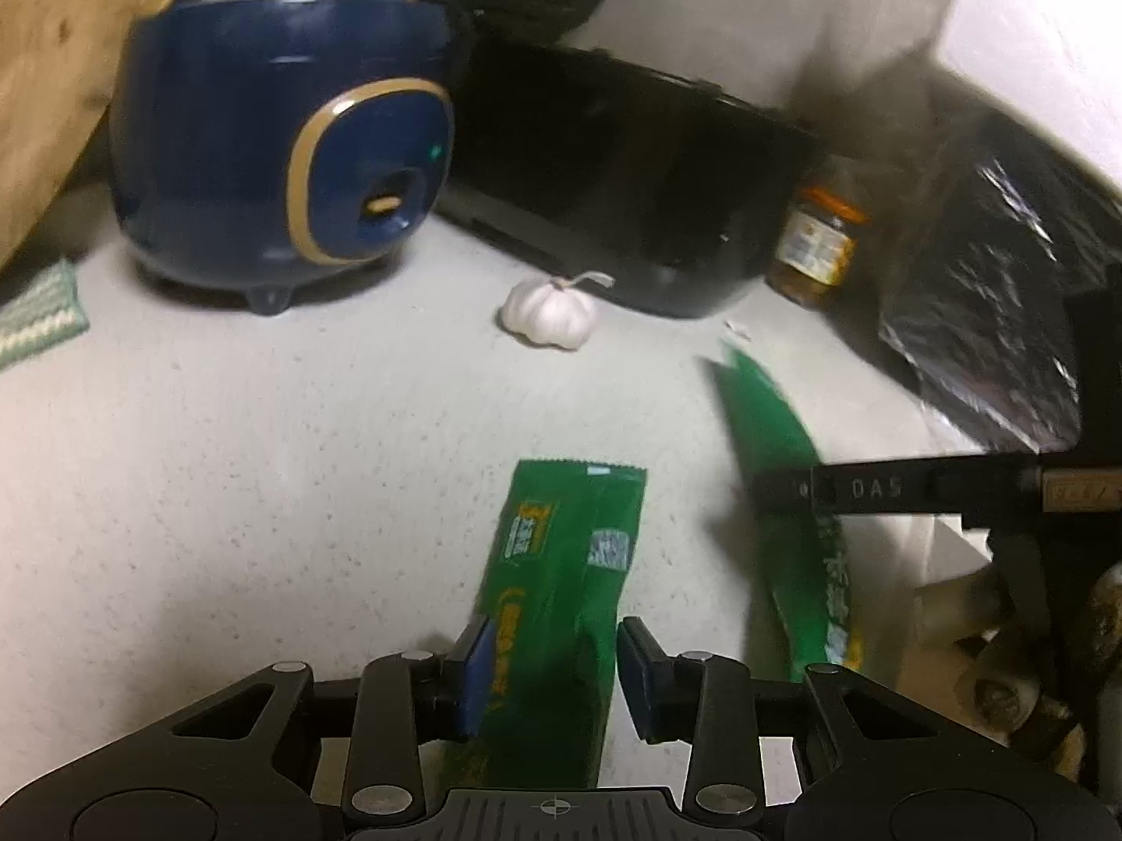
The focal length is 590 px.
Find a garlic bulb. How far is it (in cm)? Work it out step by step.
Location: (550, 311)
Endpoints: (511, 292), (596, 319)
Size in pixels = √((596 - 511)² + (319 - 292)²) = 89 px
True size ≈ 5.3 cm
Depth = focal length × true size / size in pixels = 590 × 5.3 / 89 = 35.1 cm
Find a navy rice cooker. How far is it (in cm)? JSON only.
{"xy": [279, 155], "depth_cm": 21.6}
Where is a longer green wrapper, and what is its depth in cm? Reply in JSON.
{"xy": [769, 423], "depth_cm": 29.6}
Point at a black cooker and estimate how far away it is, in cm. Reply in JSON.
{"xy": [630, 178], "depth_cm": 34.3}
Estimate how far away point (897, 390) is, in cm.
44.7
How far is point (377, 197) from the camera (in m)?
0.27
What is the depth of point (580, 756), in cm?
13.8
